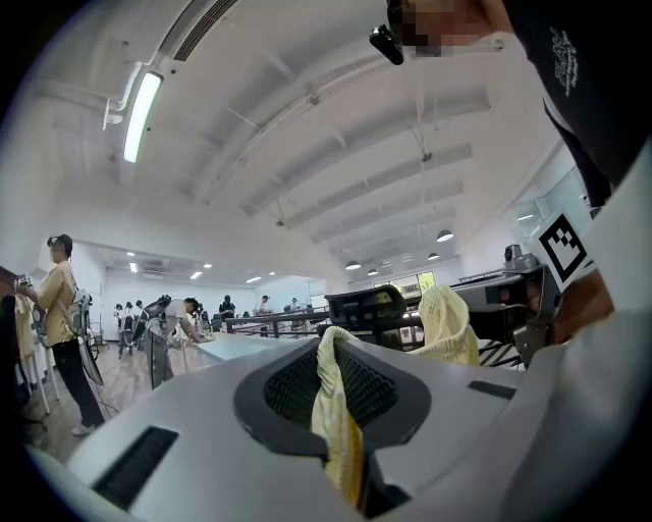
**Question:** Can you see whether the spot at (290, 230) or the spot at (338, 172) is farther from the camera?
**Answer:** the spot at (290, 230)

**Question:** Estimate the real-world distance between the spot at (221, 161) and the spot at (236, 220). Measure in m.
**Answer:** about 1.75 m

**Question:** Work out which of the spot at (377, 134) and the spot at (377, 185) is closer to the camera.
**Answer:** the spot at (377, 134)

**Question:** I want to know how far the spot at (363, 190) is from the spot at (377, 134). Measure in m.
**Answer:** about 1.54 m

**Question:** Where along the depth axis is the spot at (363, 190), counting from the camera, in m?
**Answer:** about 3.70 m

